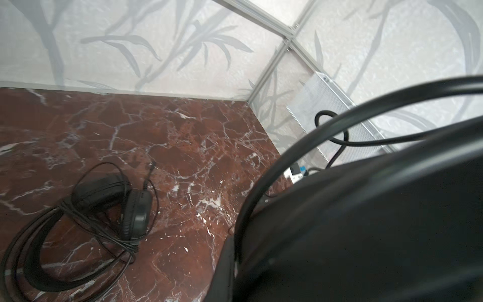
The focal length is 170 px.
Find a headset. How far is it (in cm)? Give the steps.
Position in the image: (96, 195)
Edges: (57, 205), (120, 276)
Span in the image = √((120 - 57)² + (276 - 205)²) = 95 px
True span ≈ 17.5 cm
Depth = focal length · true span / span in the image = 170 · 17.5 / 95 = 31.3 cm
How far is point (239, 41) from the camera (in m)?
0.72
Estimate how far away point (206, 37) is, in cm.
63.3
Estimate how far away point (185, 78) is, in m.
0.73
